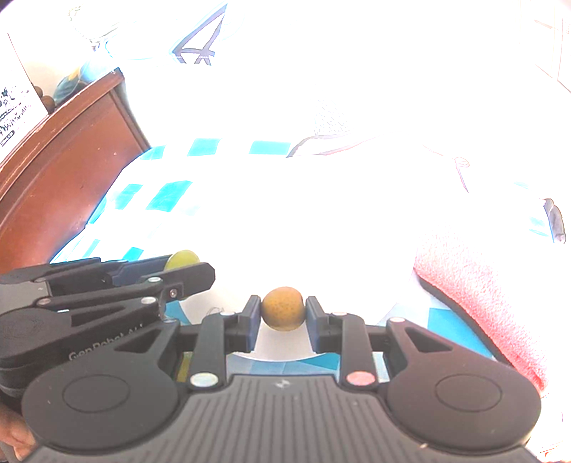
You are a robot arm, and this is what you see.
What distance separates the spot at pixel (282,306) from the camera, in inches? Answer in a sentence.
The camera is separated from the spot at pixel (282,306) by 5.2 inches.
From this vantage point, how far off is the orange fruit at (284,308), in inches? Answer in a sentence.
The scene depth at the orange fruit at (284,308) is 5.2 inches.
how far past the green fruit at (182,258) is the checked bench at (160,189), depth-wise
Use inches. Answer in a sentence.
With the green fruit at (182,258) set to zero depth, the checked bench at (160,189) sits at 6.9 inches.
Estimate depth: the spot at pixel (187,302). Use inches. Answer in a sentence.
Looking through the camera, the spot at pixel (187,302) is about 7.8 inches away.
